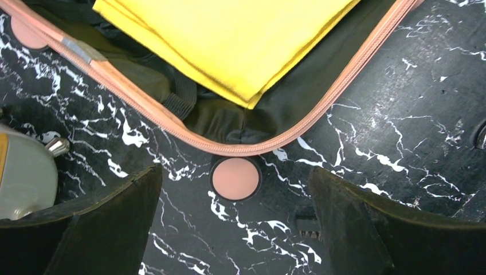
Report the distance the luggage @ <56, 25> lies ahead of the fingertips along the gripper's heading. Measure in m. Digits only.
0.140
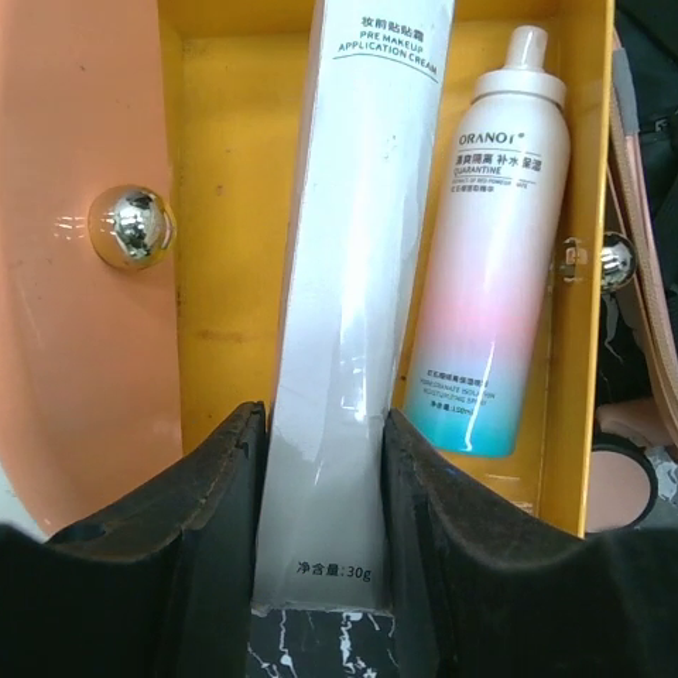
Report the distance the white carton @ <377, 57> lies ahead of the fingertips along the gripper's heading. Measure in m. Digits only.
0.052
